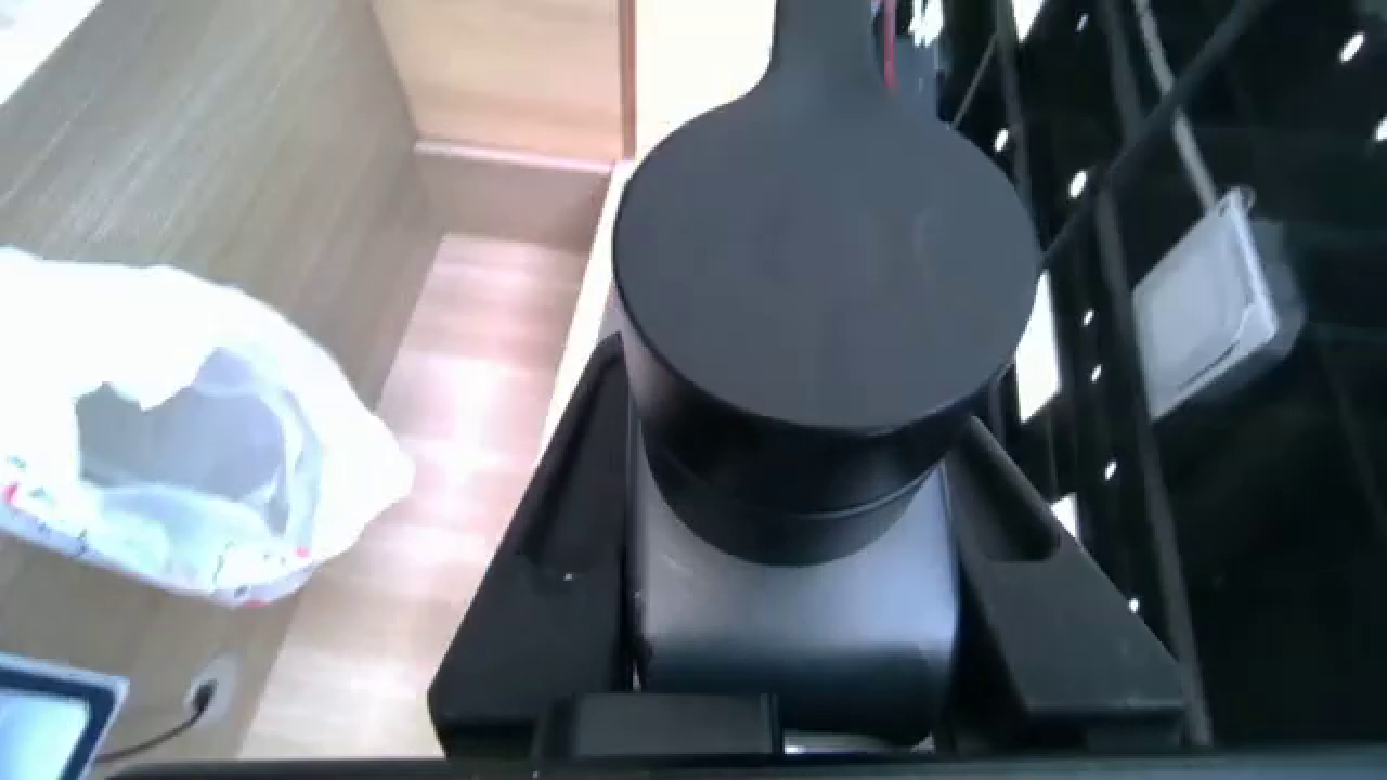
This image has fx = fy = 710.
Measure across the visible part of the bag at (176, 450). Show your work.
Physical size ≈ 19.1 cm
Opposite edges: (133, 575), (232, 288)
Size in pixels = √((232 − 133)² + (575 − 288)²) = 304 px
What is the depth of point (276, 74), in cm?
54.8
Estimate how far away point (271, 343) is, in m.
0.531
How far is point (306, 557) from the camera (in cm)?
53.1
